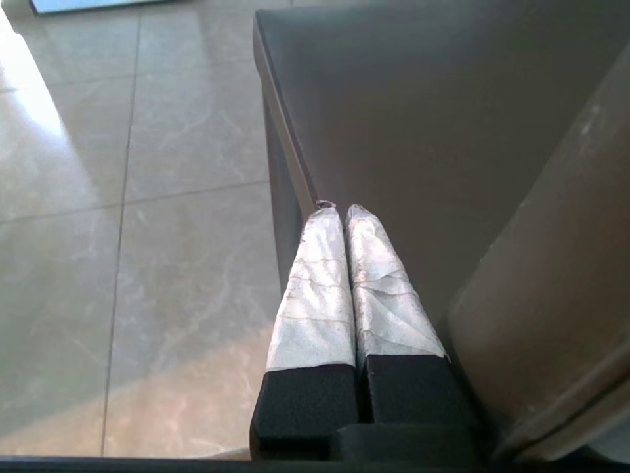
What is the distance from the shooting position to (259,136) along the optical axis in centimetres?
117.6

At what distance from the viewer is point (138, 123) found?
1.24m

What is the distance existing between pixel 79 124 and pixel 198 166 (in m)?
0.43

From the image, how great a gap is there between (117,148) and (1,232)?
0.36 metres

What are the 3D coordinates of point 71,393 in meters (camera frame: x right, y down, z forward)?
(-0.433, 0.278, 0.734)

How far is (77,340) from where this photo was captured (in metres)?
0.80

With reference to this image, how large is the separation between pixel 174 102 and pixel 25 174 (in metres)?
0.47

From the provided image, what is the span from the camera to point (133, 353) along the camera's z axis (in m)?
0.78

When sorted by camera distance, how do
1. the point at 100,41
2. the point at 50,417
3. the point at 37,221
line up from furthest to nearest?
the point at 100,41 → the point at 37,221 → the point at 50,417

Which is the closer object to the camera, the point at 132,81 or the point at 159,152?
the point at 159,152

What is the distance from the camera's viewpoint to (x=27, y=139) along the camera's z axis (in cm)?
118.9

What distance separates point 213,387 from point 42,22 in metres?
1.70

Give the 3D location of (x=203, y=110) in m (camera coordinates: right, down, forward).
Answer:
(-0.337, -0.381, 1.277)

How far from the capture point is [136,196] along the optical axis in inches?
41.19

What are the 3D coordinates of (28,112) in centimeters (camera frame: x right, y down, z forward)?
(-88.0, -38.2, 127.7)

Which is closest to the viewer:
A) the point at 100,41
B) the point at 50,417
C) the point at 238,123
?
the point at 50,417

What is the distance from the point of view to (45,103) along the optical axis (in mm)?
1302

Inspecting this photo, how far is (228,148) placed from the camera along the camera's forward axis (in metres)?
1.17

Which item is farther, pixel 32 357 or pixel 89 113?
pixel 89 113

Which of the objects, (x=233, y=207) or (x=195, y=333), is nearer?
(x=195, y=333)

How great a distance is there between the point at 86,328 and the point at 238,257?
0.33 metres

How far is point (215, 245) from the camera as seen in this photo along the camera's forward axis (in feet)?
3.12

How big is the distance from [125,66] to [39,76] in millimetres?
286
